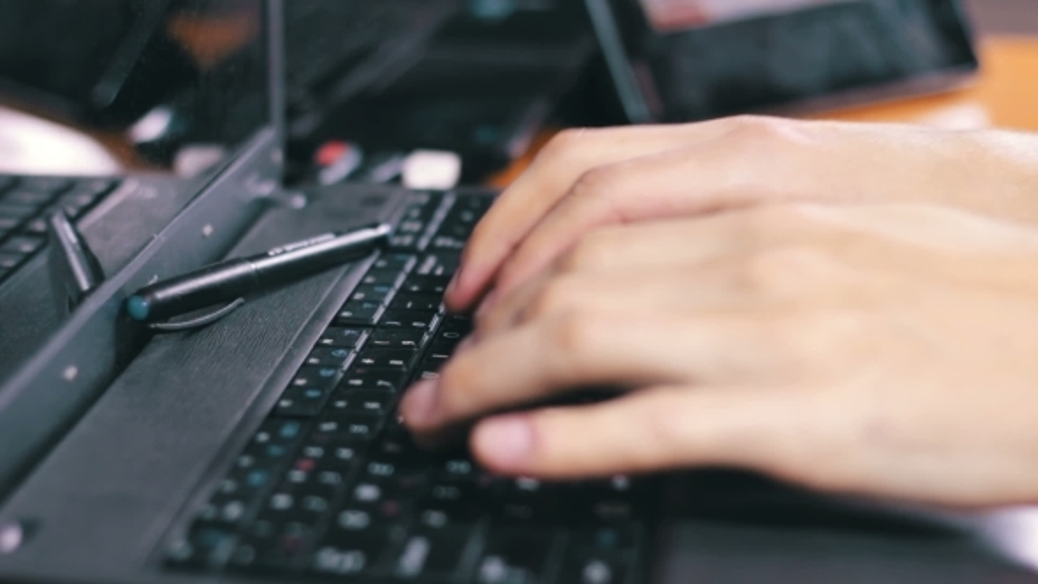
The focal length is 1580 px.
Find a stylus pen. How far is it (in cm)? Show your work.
Position in the image: (250, 275)
Endpoints: (127, 310), (391, 229)
Apparent span = √((391 − 127)² + (310 − 229)²) = 276 px
Actual span ≈ 11.0 cm
Distance from the camera = focal length × actual span / apparent span = 1580 × 11.0 / 276 = 63.0 cm
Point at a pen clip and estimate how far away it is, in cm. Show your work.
Position in the image: (196, 321)
Endpoints: (148, 328), (243, 303)
Apparent span = √((243 − 148)² + (328 − 303)²) = 98 px
Actual span ≈ 3.9 cm
Distance from the camera = focal length × actual span / apparent span = 1580 × 3.9 / 98 = 62.9 cm
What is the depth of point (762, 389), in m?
0.496
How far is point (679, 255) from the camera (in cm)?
55.1
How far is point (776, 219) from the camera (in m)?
0.554
